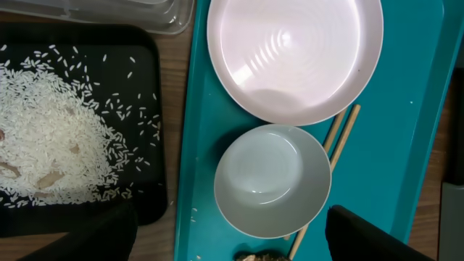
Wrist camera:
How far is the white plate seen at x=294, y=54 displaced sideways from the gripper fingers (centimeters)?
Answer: 6.8 centimeters to the right
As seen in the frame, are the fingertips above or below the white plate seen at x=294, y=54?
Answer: below
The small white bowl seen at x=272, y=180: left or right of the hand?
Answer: right
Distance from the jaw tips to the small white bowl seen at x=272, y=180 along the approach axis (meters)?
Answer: 0.153 meters
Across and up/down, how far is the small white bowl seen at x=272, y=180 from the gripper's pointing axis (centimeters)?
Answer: 4.7 centimeters to the right, then 10.3 centimeters down
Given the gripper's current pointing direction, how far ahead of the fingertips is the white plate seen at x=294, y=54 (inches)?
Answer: 7.7 inches
